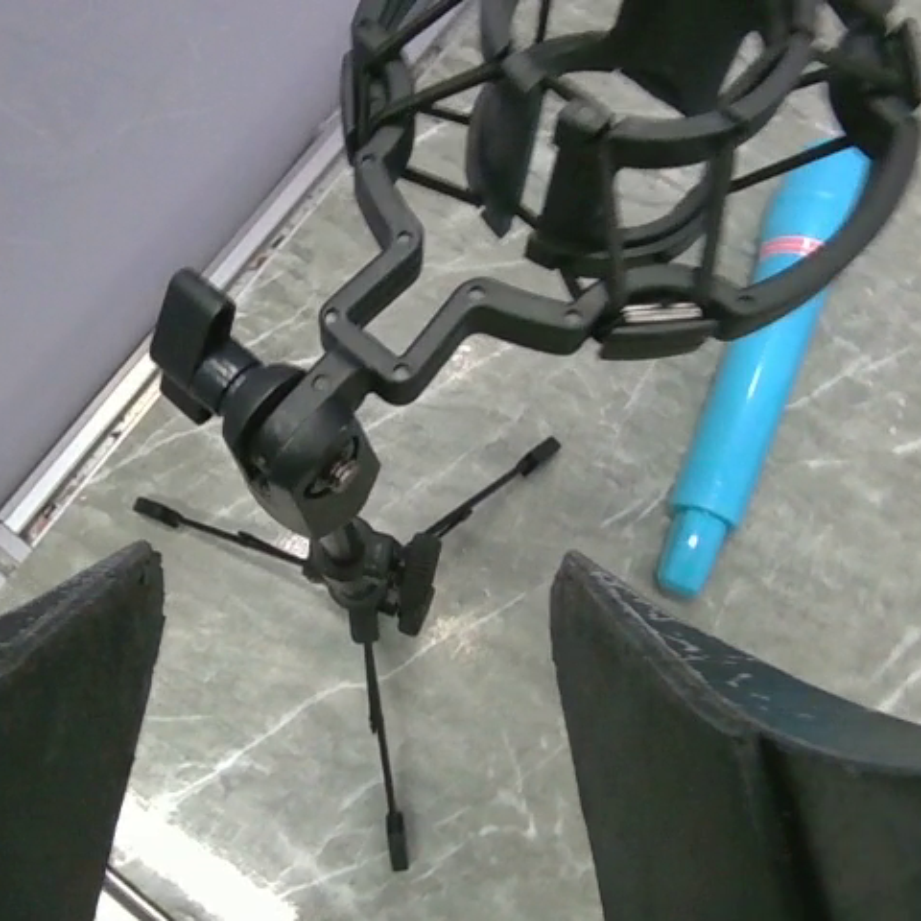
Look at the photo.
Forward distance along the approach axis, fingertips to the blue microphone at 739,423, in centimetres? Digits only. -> 17.2
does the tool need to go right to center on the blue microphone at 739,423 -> Yes.
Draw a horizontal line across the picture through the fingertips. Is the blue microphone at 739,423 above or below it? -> Above.
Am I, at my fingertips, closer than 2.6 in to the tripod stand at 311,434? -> Yes.
